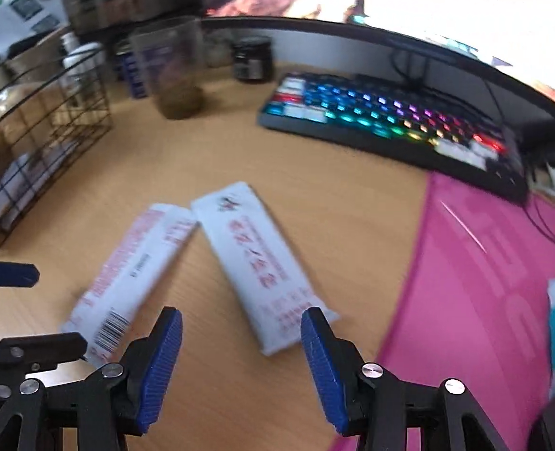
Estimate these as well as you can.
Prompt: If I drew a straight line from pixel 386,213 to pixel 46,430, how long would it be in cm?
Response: 25.3

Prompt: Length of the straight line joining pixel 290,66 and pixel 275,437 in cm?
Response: 51.0

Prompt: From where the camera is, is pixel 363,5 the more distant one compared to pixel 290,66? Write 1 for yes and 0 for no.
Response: 0

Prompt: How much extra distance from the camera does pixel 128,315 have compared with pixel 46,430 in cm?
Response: 12.8

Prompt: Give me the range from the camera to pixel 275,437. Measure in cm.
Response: 13.4

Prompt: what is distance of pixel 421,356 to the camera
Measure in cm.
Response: 15.9

